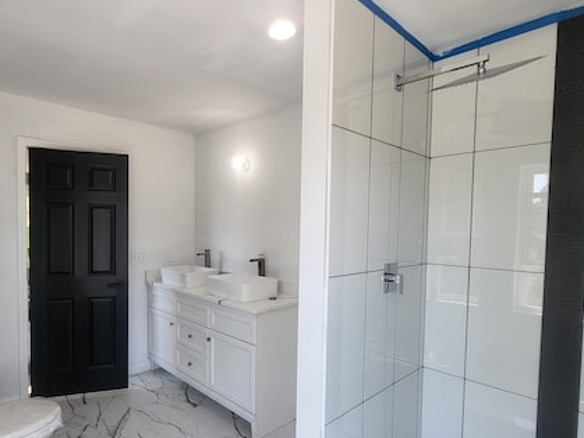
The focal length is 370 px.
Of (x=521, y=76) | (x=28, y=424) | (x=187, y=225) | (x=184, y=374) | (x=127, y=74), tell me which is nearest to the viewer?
(x=28, y=424)

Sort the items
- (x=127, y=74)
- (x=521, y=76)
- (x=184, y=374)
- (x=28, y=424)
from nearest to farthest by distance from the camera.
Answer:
(x=28, y=424) → (x=521, y=76) → (x=127, y=74) → (x=184, y=374)

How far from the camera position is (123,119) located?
3015 mm

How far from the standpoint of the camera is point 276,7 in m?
1.57

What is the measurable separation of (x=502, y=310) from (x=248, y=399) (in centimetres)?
146

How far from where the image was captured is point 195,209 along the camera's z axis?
3.51m

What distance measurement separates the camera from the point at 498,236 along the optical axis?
181 centimetres

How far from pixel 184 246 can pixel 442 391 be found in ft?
7.90

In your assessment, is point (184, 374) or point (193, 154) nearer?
point (184, 374)

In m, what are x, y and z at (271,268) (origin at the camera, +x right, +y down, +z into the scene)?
(-0.19, 0.40, 2.87)

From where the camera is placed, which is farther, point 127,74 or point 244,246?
point 244,246

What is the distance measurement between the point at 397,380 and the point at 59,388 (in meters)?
2.43

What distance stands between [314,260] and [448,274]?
898 mm

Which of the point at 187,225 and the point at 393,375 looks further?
the point at 187,225

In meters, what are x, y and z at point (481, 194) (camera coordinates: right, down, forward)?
(0.85, -0.10, 1.86)

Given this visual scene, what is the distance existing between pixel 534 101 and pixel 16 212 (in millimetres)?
3061

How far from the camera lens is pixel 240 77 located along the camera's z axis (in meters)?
2.24

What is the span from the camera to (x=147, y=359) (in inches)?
122

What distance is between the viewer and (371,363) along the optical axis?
5.24 feet

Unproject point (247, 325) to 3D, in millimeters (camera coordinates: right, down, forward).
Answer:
(-291, 667, 2235)

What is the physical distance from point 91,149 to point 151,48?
1.35 m

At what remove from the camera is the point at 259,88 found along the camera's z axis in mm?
2428

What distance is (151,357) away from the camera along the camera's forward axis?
306 cm
